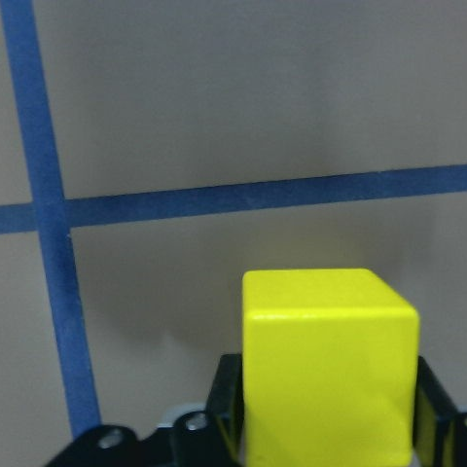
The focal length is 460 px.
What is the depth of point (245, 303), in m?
0.137
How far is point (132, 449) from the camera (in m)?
0.097
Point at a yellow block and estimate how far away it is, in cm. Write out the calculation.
Position in the image: (330, 335)
Edges: (243, 368), (415, 368)
Apparent size = 415 − 243 = 172 px
Physical size ≈ 4.9 cm
Distance = focal length × physical size ÷ apparent size = 460 × 4.9 ÷ 172 = 13.1 cm
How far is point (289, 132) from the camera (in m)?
0.164
